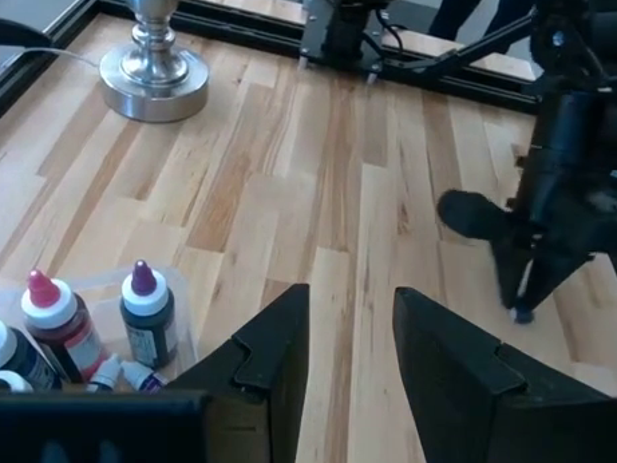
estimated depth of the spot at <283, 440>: 6.8 centimeters
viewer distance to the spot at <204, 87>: 55.0 centimeters
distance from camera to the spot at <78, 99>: 53.0 centimeters
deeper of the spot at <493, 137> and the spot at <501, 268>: the spot at <493, 137>
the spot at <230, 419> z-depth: 3.8 centimeters
